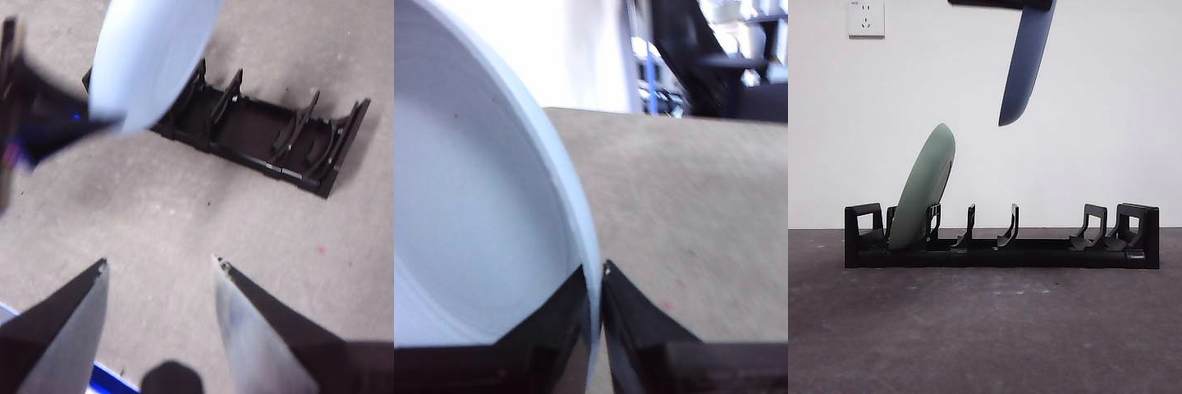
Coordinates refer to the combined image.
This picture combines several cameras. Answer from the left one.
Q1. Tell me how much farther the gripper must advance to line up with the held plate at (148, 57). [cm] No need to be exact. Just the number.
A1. 22

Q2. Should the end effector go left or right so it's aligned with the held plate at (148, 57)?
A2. left

